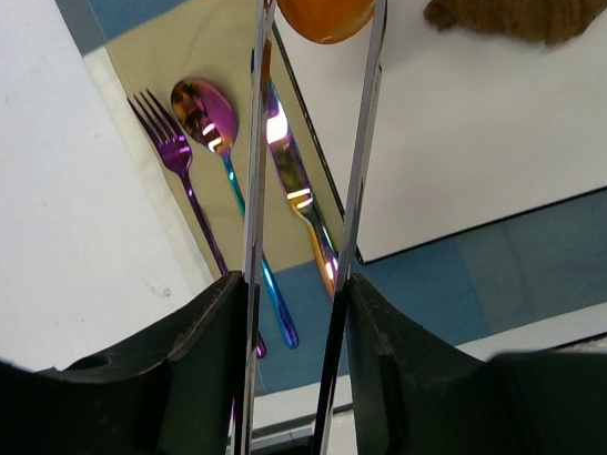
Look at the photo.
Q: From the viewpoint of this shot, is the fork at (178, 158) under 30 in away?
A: Yep.
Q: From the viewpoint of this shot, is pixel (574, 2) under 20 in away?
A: Yep.
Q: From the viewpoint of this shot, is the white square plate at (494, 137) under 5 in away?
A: Nope.
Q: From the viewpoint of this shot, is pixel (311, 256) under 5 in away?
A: Nope.
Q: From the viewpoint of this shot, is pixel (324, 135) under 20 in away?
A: Yep.
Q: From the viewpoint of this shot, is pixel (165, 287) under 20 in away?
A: Yep.
